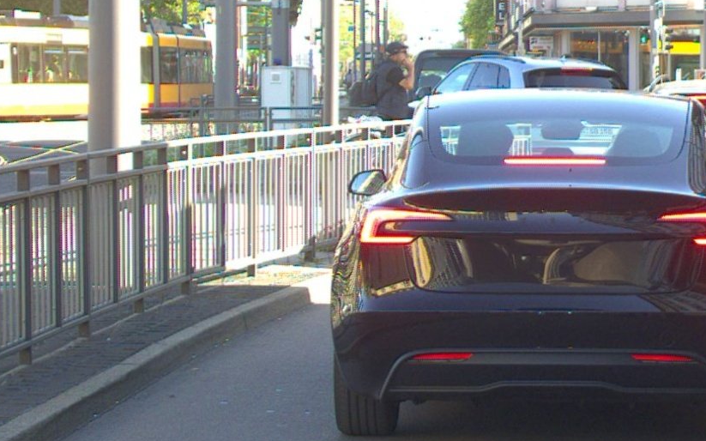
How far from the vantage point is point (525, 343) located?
1134 centimetres

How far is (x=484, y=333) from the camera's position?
11348mm

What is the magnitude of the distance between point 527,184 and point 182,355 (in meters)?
3.69

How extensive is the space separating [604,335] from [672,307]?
292 mm

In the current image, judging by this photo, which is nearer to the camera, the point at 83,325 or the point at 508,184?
the point at 508,184

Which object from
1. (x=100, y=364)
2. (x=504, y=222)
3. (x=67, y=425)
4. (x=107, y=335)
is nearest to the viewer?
(x=504, y=222)

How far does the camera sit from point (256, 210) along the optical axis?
1910 centimetres

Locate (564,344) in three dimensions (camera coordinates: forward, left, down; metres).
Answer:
(11.32, -0.82, 0.47)

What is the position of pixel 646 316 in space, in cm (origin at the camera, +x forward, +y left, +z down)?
(1132, -113, 37)

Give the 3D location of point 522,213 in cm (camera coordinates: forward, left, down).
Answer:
(1115, -64, -3)

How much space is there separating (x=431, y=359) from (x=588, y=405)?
0.65m

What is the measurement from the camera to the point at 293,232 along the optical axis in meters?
20.0

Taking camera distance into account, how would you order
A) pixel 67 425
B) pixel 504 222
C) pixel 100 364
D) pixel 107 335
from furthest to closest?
1. pixel 107 335
2. pixel 100 364
3. pixel 67 425
4. pixel 504 222

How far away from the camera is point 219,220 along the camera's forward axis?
18305 millimetres

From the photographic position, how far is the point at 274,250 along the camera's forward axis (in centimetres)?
1954

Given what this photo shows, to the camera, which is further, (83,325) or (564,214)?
(83,325)

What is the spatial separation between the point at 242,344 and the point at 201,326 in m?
0.25

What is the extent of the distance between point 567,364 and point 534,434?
935mm

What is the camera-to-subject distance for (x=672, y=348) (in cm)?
1128

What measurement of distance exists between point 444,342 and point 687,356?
94 cm

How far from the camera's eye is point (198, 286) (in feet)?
61.0

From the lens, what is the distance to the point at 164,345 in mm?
15103

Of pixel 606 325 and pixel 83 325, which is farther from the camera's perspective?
pixel 83 325
